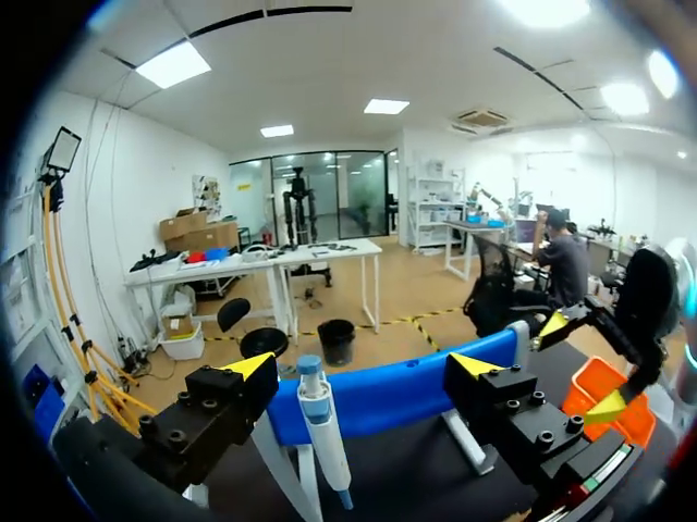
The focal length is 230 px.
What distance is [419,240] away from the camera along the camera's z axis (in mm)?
4393

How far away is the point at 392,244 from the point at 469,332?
134.78 inches

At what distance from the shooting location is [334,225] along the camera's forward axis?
18.730ft

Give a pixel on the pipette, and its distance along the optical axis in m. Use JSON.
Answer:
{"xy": [323, 436], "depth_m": 0.138}

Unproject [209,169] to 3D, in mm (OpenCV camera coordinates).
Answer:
(-3016, -2083, 3607)

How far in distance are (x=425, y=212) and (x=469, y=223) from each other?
1.454 meters

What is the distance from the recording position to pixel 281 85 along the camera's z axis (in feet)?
6.453

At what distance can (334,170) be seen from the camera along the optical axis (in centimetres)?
528.1

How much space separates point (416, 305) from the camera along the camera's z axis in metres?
2.425

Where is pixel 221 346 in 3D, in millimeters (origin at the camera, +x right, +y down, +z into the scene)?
(-1256, 680, 1765)

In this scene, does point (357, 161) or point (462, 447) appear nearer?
point (462, 447)

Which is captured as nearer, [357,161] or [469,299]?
[469,299]

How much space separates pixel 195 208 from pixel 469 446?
4.286m

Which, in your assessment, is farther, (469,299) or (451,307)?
(451,307)

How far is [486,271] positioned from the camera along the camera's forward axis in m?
1.253

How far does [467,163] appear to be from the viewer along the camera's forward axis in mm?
4398

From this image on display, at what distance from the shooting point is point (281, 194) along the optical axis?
522.2 centimetres

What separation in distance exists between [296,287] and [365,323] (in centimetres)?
128.4
